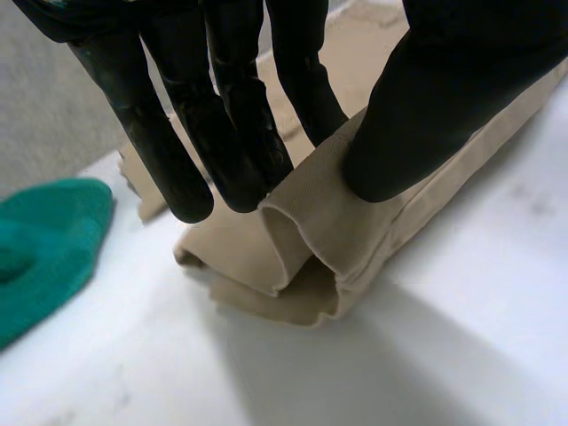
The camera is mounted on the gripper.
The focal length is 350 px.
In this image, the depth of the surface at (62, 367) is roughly 22.1 cm.
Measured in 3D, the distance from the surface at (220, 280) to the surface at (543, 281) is 17.3 cm.
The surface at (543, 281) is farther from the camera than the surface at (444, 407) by 2.6 cm.
